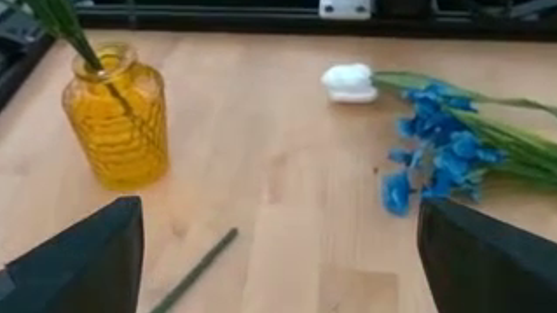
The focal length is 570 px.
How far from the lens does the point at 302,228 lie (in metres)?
0.394

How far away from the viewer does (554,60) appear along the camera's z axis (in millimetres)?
534

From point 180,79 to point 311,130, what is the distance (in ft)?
0.465

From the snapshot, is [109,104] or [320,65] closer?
[109,104]

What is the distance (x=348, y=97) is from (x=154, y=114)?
0.173 metres

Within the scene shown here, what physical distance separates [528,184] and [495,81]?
5.06 inches

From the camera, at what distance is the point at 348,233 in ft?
1.278

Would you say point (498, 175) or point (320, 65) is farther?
point (320, 65)

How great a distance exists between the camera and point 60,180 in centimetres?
43.0

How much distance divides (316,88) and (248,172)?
0.398 ft

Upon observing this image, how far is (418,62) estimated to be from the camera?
0.539 m

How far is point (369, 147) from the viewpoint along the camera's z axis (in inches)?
17.77

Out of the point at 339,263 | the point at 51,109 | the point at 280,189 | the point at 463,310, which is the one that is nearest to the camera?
the point at 463,310

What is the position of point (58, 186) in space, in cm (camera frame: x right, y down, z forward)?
(-17.0, 2.3, 42.5)

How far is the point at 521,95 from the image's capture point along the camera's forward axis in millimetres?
496

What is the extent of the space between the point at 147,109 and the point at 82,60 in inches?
2.19

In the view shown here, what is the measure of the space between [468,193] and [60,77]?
38.1 centimetres

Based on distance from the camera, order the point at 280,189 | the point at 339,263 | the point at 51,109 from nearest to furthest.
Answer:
the point at 339,263, the point at 280,189, the point at 51,109

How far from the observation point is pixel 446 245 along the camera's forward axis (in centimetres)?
9.9

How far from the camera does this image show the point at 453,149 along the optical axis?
1.315 feet

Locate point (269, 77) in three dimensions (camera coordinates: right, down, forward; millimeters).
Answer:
(-9, -73, 525)

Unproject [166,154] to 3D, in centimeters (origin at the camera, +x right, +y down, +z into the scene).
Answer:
(-8.7, -0.2, 43.1)
